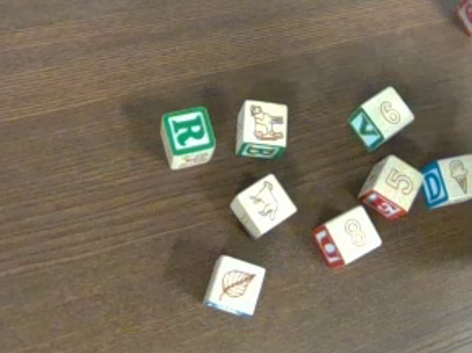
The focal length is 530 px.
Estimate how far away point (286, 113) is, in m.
0.36
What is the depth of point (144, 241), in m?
0.36
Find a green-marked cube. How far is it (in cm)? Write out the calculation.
Pixel: (187, 134)
Opposite edges: (162, 143), (213, 133)
Size in pixels = √((213 - 162)² + (143 - 133)²) = 52 px
Physical size ≈ 3.4 cm
Depth = focal length × physical size / size in pixels = 530 × 3.4 / 52 = 34.7 cm
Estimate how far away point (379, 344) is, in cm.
37.5
